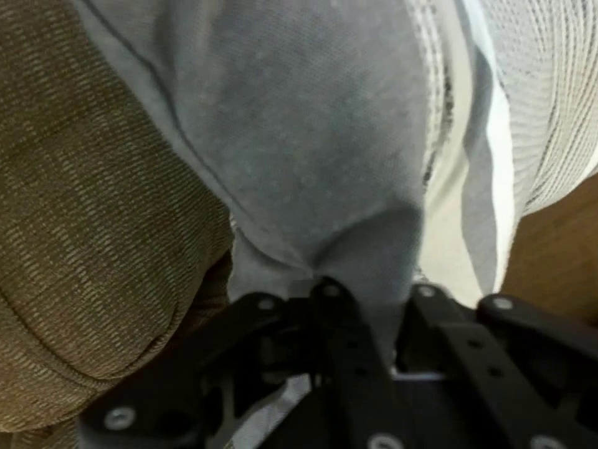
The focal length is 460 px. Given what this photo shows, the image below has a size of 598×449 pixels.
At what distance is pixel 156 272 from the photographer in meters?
0.309

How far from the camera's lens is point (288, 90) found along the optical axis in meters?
0.127

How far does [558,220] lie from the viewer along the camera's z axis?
73.1cm

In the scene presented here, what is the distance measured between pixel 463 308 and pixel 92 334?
0.790 ft

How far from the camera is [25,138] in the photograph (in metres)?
0.268

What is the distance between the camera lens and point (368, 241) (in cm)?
13.6

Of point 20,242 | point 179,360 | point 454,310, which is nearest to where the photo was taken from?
point 179,360

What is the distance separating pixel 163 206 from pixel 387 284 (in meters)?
0.218

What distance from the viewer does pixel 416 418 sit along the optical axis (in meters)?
0.087

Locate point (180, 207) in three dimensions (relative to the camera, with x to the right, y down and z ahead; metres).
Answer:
(-0.085, -0.012, 0.322)

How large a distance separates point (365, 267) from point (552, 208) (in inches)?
27.19

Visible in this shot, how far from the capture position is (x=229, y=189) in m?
0.139

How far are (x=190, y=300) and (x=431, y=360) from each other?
0.876ft

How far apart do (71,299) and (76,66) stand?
14.7cm

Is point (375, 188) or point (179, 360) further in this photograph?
point (375, 188)

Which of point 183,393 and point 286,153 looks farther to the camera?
point 286,153

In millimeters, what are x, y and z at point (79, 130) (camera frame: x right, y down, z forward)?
(-141, -60, 284)

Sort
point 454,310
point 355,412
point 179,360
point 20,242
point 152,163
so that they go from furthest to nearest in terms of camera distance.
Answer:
point 152,163
point 20,242
point 454,310
point 179,360
point 355,412

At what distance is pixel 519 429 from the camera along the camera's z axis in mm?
74

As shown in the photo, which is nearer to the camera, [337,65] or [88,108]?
[337,65]

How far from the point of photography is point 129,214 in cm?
29.6

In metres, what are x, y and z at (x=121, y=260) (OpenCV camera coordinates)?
(-0.116, 0.024, 0.293)
